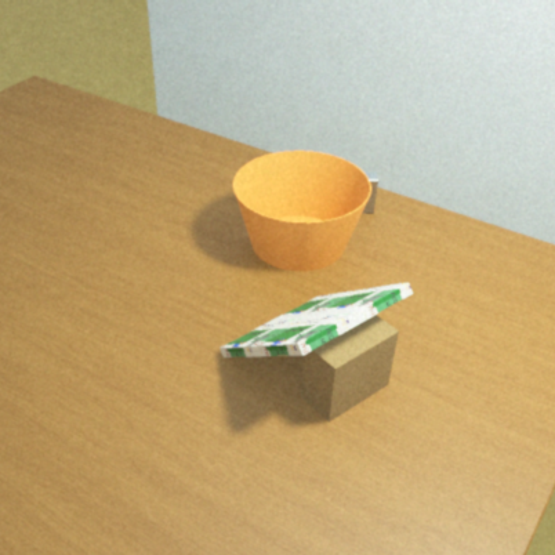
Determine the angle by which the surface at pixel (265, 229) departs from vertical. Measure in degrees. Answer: 15 deg
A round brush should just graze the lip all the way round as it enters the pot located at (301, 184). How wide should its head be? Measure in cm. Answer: 15.9 centimetres
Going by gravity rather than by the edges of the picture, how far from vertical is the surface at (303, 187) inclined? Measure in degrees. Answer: 15 deg
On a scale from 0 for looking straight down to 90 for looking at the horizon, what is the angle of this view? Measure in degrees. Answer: 52 deg
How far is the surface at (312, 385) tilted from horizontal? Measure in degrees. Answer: 90 deg
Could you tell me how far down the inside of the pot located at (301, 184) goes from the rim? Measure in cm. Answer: 8.2 centimetres
